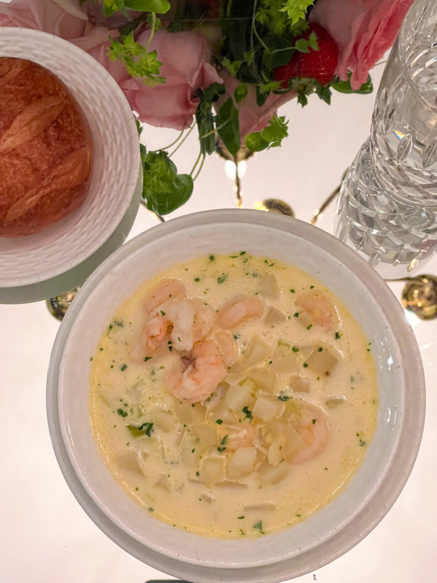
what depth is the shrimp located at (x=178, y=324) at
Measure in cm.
approximately 43 centimetres
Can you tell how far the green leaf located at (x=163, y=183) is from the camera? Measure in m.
approximately 0.49 metres
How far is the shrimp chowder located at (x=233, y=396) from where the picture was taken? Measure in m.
approximately 0.44 metres
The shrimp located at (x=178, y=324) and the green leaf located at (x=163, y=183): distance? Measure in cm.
approximately 10 centimetres
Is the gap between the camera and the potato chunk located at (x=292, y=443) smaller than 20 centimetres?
no
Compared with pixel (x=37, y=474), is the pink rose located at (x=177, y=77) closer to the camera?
yes
